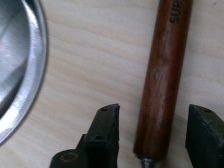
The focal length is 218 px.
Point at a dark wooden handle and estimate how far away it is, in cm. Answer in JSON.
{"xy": [167, 60], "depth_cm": 10.7}
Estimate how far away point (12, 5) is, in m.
0.129
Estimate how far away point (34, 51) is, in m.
0.127
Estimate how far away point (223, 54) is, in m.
0.120
